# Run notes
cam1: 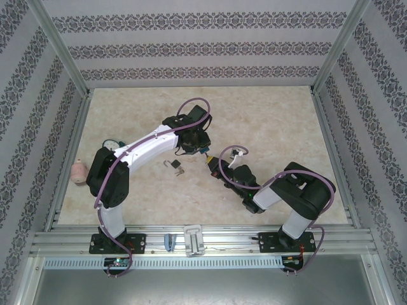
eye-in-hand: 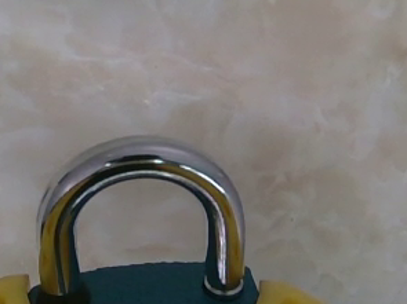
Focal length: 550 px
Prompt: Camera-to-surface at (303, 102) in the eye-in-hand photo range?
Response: ~9.6 inches.

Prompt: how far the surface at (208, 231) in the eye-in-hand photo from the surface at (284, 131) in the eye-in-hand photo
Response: ~6.5 inches.

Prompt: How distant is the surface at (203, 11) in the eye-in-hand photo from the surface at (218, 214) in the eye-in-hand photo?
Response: ~5.6 inches.

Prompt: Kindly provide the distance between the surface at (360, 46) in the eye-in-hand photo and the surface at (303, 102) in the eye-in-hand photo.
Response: ~1.5 inches.

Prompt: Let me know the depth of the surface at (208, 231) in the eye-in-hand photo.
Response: ~3.3 inches.

